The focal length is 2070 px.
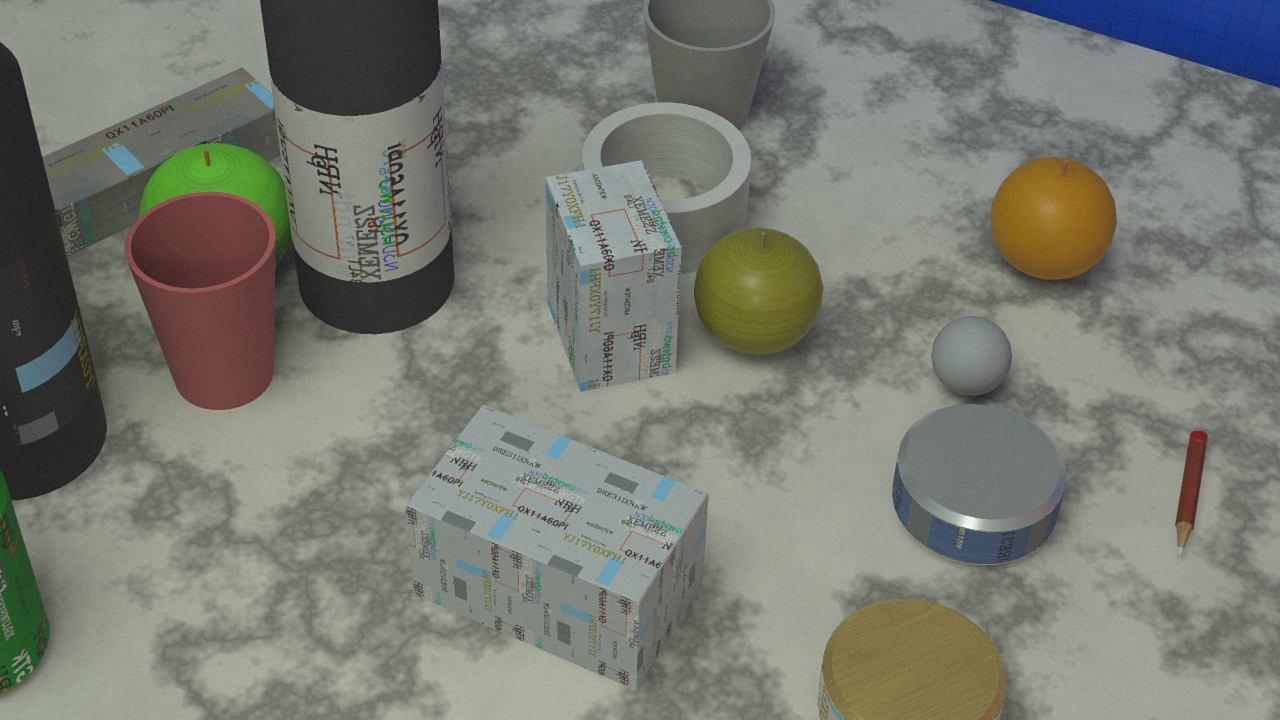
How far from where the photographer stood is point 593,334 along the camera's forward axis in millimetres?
1086

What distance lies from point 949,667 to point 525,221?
0.40 meters

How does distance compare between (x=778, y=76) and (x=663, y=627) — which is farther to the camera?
(x=778, y=76)

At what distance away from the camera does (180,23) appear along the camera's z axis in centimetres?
133.4

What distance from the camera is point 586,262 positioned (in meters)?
1.05

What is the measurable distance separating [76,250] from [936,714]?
1.853 ft

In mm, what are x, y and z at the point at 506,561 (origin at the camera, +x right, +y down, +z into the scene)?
(-62, 94, 960)

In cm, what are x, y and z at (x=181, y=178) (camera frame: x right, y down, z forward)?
(-24.8, -9.8, 111.6)

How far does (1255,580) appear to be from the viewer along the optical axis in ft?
3.40

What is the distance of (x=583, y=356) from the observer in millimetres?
1096

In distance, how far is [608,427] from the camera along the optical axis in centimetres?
109.9

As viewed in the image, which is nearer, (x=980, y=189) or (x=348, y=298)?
(x=348, y=298)

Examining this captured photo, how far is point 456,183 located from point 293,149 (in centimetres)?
18.1

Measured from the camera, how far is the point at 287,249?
45.44 inches

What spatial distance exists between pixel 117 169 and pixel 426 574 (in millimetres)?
340

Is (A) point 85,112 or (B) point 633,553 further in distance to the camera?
(A) point 85,112

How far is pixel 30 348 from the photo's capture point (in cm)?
99.2
